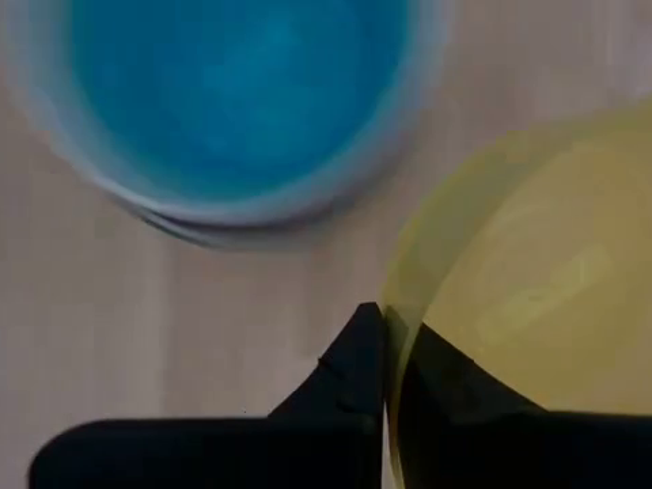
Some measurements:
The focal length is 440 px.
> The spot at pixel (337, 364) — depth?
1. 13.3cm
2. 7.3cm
2. 7.3cm
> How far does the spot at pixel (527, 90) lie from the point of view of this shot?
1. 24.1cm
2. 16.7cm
1. 24.1cm
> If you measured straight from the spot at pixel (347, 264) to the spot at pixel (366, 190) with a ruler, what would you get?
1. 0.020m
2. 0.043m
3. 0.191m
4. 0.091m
2. 0.043m
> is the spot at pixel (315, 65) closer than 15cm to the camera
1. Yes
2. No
2. No
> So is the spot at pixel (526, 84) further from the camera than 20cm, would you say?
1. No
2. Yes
2. Yes
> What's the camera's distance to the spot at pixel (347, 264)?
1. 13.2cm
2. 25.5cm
2. 25.5cm
